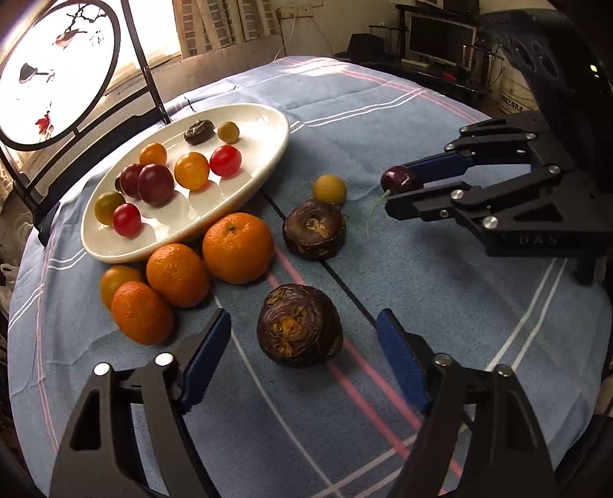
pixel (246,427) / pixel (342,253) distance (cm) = 12.2
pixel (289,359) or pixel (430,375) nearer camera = pixel (430,375)
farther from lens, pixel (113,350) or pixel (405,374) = pixel (113,350)
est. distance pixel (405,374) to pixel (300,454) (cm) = 6.8
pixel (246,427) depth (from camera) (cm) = 9.6
